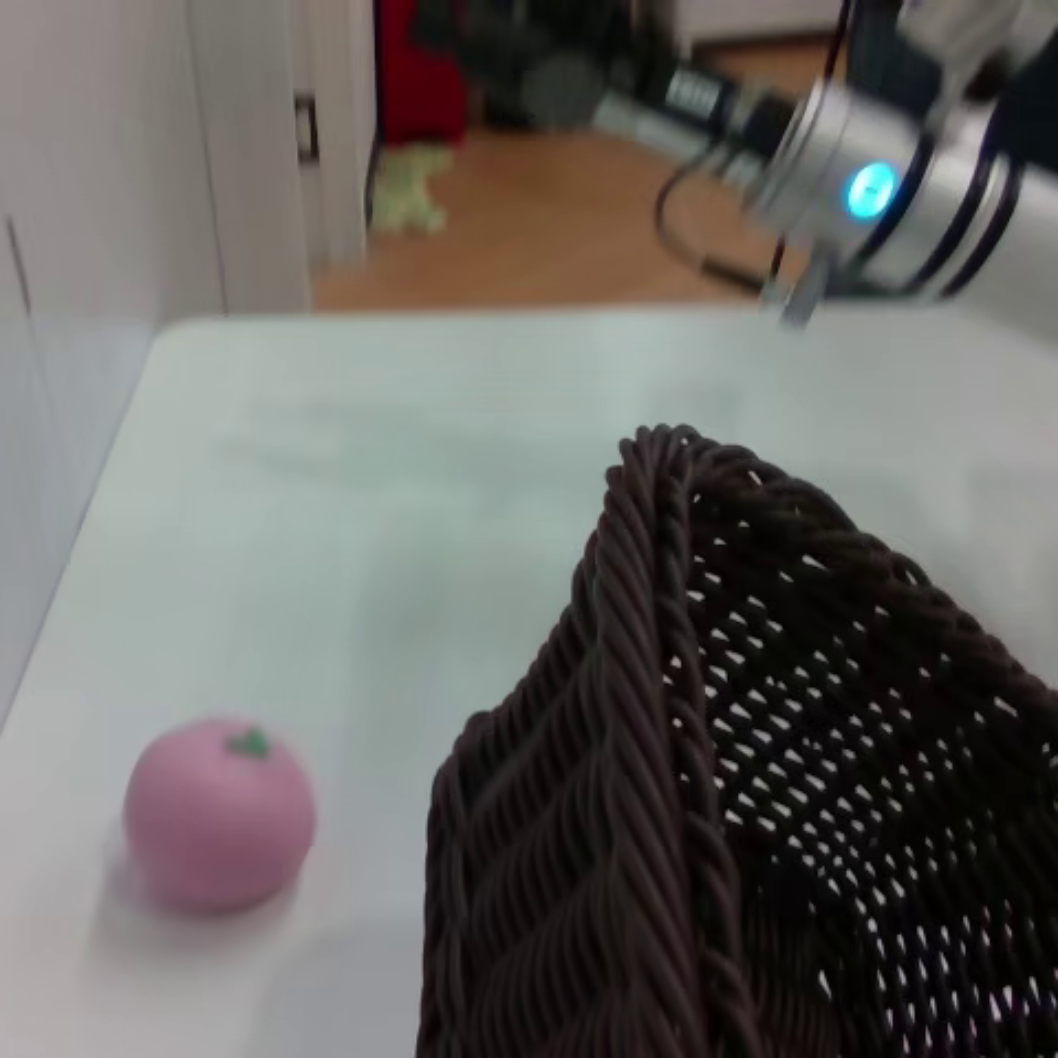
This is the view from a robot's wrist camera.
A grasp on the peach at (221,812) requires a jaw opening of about 6.3 cm.
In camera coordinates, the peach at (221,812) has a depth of 43.2 cm.
